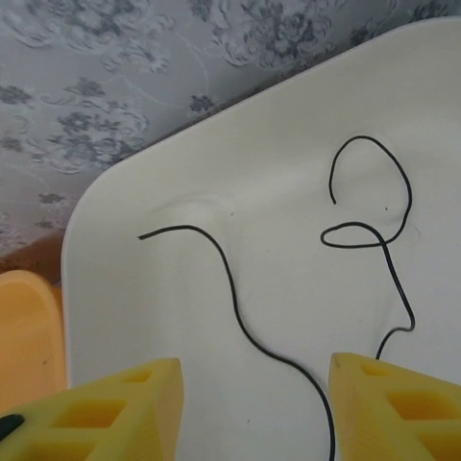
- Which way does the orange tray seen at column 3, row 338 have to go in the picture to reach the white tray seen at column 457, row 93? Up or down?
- up
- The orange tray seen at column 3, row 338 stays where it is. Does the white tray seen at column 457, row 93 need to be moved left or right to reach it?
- left
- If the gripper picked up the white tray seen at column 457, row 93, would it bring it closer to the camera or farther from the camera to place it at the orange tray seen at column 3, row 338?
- farther
